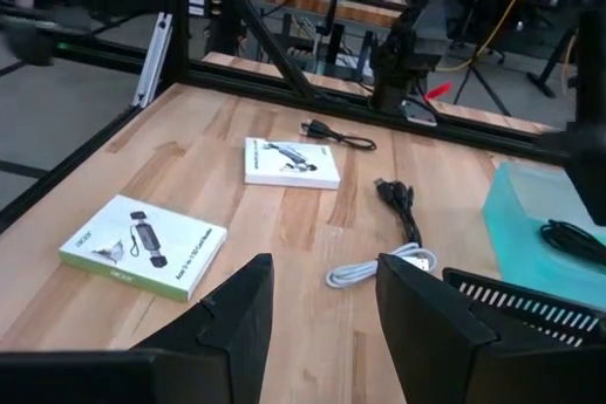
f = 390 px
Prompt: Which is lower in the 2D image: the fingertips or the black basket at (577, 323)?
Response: the black basket at (577, 323)

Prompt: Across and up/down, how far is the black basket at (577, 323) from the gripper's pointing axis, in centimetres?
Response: 22.0 cm to the right and 14.2 cm down

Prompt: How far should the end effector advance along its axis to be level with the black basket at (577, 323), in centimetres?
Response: 16.6 cm

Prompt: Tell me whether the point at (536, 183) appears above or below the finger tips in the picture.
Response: above

